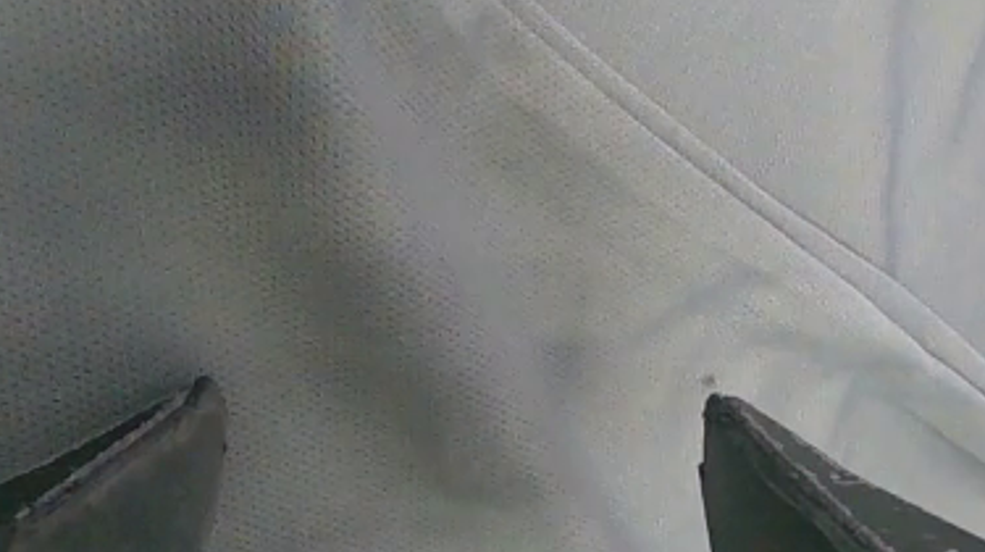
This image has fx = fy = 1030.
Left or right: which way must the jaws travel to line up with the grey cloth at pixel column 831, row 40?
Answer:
Right
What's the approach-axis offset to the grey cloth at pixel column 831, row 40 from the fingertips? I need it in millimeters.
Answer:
94 mm
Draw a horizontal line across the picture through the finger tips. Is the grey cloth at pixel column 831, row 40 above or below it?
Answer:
Above
